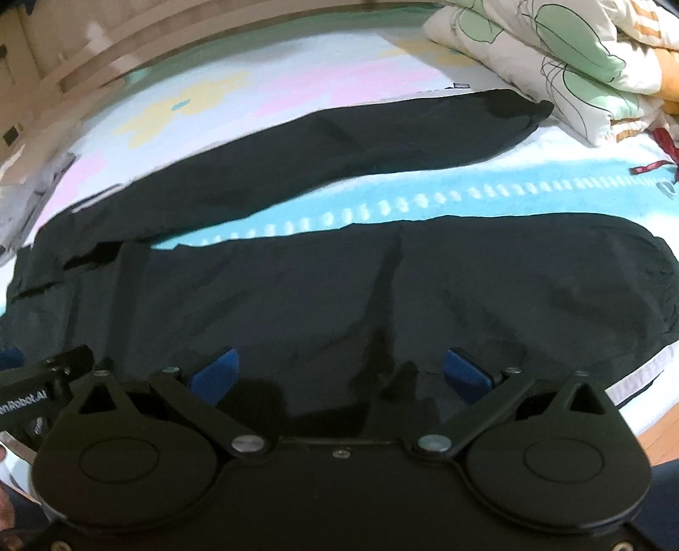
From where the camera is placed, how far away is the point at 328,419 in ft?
0.620

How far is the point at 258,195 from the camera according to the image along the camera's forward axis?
291 mm

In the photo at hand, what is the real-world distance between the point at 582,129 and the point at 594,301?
27.4 cm

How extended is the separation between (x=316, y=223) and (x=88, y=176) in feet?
1.807

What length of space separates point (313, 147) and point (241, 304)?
0.194 meters

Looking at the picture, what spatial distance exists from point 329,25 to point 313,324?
91.8 centimetres

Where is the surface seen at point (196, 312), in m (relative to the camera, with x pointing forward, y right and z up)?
(0.237, -0.117, -0.023)

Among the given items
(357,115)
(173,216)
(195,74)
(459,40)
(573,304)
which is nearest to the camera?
(573,304)

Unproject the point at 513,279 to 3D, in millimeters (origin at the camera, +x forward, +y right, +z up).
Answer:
(219, 132, 3)

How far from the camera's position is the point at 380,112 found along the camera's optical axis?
36.9 cm

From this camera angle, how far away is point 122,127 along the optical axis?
0.561m

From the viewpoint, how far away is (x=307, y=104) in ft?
1.373

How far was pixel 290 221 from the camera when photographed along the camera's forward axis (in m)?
0.287

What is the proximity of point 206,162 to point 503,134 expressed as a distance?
1.138 feet

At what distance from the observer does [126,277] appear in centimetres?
25.4

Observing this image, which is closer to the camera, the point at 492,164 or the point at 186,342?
the point at 186,342

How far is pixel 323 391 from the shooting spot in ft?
0.648

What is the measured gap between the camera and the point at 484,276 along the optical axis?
22.5cm

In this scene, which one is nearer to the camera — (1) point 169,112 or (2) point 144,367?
(2) point 144,367

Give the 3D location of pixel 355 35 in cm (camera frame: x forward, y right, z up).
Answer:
(60.1, 3.5, 60.6)

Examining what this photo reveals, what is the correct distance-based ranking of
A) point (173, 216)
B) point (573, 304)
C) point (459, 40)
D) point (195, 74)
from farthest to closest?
point (195, 74) > point (459, 40) > point (173, 216) > point (573, 304)

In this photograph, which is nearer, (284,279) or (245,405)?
(245,405)

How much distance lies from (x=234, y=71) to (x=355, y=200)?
0.578 metres
